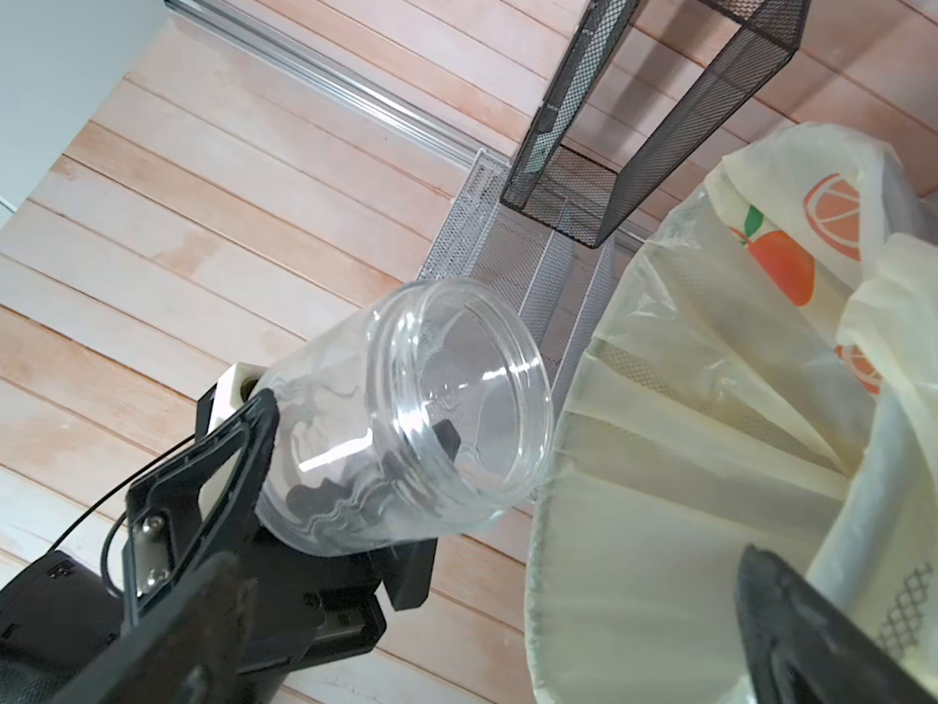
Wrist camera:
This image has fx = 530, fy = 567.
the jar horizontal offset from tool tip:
left: 1.6 inches
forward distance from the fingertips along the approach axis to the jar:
2.7 inches
